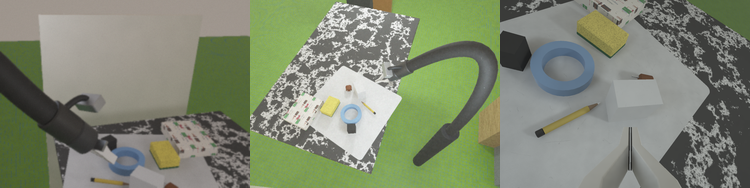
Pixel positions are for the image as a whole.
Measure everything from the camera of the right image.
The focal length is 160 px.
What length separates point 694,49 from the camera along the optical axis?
0.46 m

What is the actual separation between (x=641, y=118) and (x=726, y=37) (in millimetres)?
466

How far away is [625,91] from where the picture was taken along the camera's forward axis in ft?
0.80

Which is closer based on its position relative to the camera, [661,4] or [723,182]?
[723,182]

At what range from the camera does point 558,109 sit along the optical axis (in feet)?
0.91

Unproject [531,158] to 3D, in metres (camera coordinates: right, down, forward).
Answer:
(-0.139, 0.096, 0.233)

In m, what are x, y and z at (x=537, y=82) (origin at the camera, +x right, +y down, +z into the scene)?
(-0.155, -0.020, 0.276)

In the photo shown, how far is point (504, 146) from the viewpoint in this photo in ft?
0.75

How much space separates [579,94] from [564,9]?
0.769 ft

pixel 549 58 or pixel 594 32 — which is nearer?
pixel 549 58

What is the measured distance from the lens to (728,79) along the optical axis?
443mm

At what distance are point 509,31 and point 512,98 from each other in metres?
0.15

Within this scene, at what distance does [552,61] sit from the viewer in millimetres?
314

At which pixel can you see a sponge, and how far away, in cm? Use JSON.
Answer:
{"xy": [602, 33], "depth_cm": 33.7}

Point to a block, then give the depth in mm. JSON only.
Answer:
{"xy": [514, 51], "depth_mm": 249}

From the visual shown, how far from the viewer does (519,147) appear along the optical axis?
0.23m

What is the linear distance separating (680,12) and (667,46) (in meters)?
0.19

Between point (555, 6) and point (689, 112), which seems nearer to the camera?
point (689, 112)

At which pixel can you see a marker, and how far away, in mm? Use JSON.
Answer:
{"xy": [564, 120], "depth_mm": 259}

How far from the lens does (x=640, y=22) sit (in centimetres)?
44.7
